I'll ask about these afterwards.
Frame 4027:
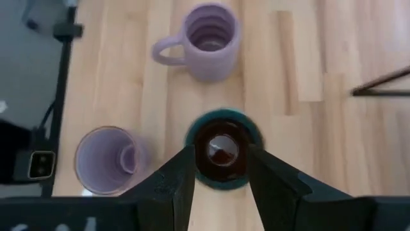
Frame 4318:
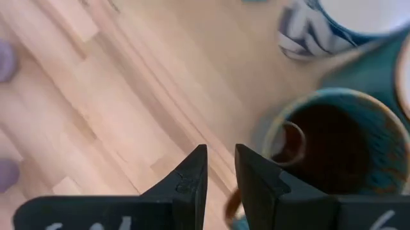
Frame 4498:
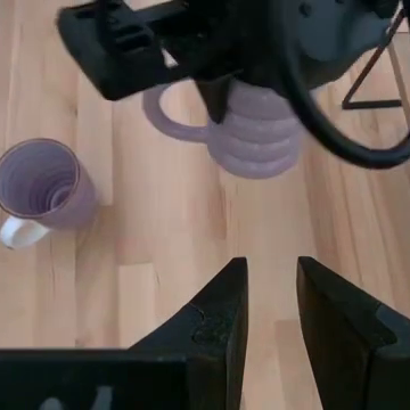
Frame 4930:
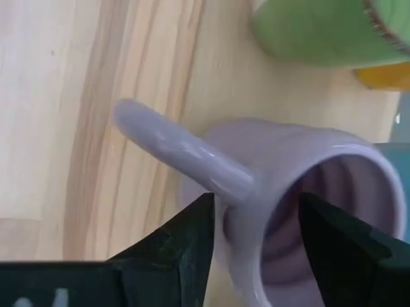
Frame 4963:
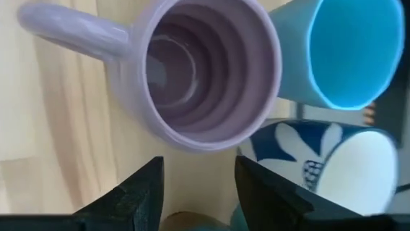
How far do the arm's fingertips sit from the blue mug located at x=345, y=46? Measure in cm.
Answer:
16.8cm.
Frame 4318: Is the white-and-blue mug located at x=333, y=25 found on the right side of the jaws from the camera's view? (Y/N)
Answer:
Y.
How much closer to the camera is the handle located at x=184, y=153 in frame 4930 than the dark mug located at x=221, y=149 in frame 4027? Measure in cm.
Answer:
22.3cm.
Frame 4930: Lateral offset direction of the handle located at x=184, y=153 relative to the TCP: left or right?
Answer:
Left.
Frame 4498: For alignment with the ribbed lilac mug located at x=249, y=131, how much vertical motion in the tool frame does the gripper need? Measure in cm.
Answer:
Up 1.0cm.
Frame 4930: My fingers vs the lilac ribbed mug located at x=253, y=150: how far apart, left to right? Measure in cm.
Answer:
Left 0.2cm.
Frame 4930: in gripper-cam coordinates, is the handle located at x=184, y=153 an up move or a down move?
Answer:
Up.
